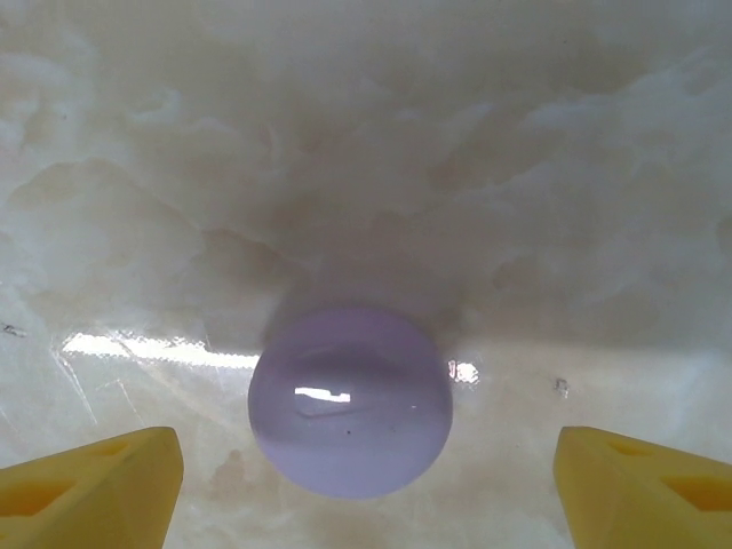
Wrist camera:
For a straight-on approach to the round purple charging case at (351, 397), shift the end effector 4 mm to the left and 5 mm up.
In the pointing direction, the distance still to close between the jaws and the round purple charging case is 10 mm.
